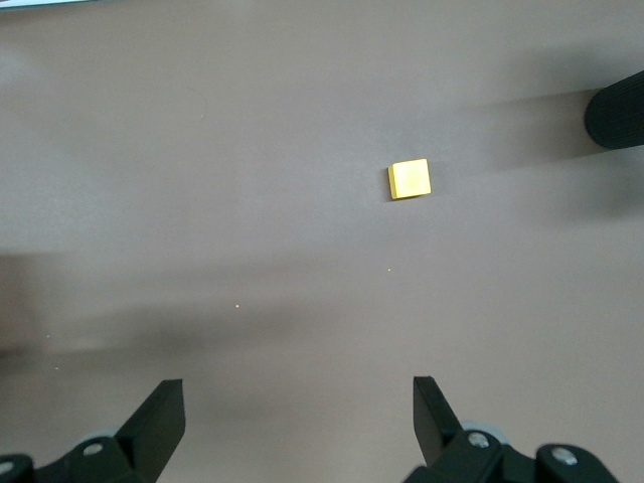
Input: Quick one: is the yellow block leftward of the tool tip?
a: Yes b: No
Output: b
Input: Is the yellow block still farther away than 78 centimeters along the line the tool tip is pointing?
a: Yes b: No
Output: b
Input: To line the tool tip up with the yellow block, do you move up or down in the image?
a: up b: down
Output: a
